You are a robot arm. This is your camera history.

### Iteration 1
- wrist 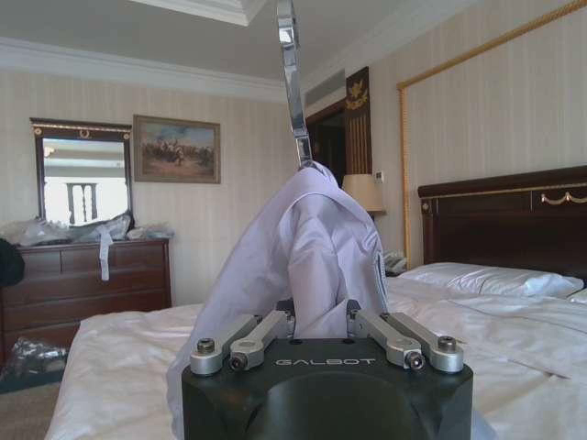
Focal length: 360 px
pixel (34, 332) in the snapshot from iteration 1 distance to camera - 259 cm

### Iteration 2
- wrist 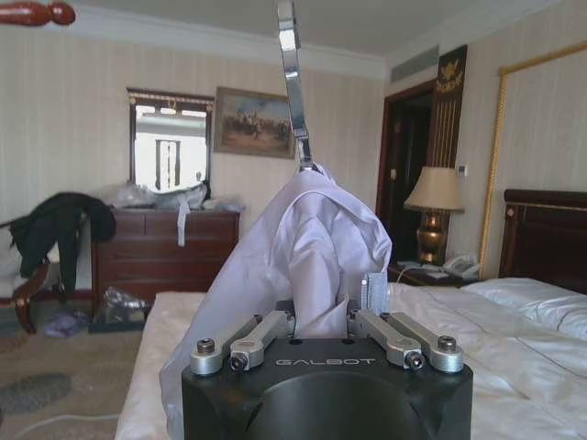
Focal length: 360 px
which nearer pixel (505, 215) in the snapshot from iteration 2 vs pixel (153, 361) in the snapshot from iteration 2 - pixel (153, 361) in the snapshot from iteration 2
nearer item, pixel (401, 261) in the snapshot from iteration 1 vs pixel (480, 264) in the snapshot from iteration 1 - pixel (480, 264) in the snapshot from iteration 1

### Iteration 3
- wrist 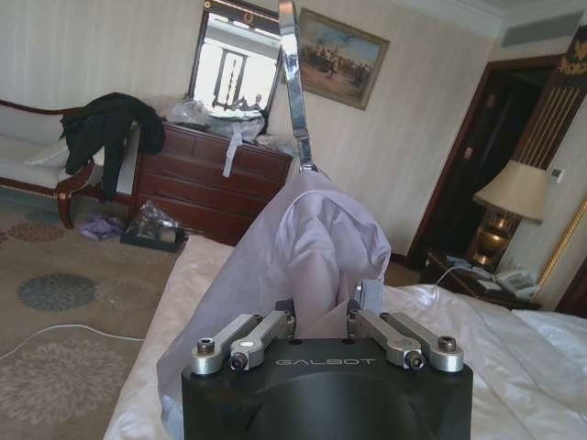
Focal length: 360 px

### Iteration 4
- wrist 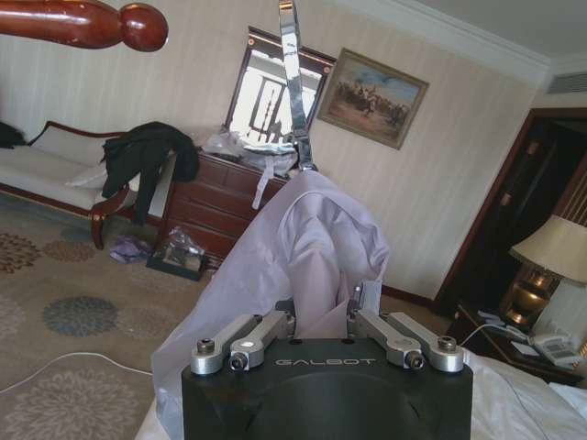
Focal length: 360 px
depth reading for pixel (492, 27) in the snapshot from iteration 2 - 254 cm
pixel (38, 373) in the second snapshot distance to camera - 208 cm
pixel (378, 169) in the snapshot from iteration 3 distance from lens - 359 cm
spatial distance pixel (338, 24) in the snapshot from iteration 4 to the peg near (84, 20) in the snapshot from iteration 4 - 320 cm
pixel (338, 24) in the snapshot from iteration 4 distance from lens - 299 cm
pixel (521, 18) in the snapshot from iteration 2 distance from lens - 232 cm
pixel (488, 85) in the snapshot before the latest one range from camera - 328 cm
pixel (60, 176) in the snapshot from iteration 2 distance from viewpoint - 315 cm
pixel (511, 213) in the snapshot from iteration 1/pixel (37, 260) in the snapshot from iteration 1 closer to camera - pixel (511, 213) in the snapshot from iteration 1
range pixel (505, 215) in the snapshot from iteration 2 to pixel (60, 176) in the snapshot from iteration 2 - 354 cm
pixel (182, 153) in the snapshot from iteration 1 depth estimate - 355 cm
